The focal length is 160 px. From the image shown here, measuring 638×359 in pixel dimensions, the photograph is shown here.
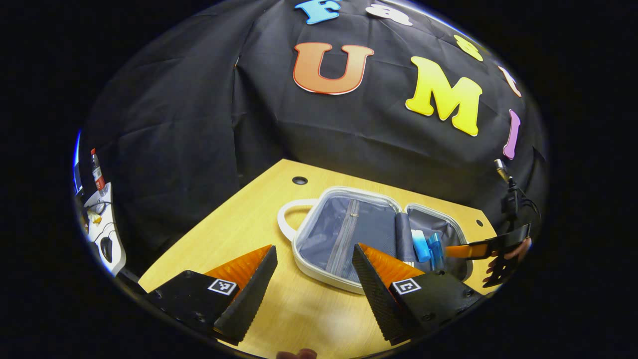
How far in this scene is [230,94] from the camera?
1.620ft

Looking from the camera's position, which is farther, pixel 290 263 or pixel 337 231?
pixel 337 231

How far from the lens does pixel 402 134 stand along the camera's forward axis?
1.612 ft

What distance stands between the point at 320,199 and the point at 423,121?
0.478 meters

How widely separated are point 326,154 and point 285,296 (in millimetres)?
546

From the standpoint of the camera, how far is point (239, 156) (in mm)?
675

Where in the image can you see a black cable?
[526, 198]

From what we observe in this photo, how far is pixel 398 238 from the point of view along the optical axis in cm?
27.8

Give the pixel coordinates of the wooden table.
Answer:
(249, 219)

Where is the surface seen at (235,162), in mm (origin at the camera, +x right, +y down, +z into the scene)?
(-373, -98, 648)

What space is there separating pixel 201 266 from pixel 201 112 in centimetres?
59.2

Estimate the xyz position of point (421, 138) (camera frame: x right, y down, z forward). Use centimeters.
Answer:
(38.0, -17.8, 47.3)

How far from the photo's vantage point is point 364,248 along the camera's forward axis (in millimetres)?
133

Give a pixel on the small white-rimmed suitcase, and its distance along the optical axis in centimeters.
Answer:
(329, 276), 19.8 centimeters

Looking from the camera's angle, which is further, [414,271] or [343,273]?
[343,273]

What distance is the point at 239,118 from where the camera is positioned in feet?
1.884

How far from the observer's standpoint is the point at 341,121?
1.746 ft

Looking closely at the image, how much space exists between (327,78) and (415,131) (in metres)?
0.385

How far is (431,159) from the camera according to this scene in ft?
1.632

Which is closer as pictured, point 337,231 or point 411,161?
point 337,231
